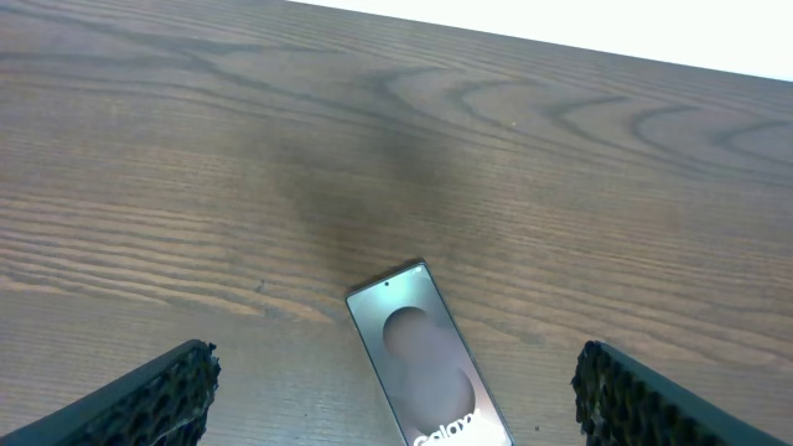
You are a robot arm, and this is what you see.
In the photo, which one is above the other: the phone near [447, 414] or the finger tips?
The finger tips.

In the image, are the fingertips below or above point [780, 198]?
Below.

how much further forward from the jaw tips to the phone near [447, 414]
14.6 centimeters.

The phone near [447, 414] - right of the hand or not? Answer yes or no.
Yes.

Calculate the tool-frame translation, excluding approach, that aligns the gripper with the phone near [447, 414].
Right: 3.8 centimeters; down: 20.2 centimeters.

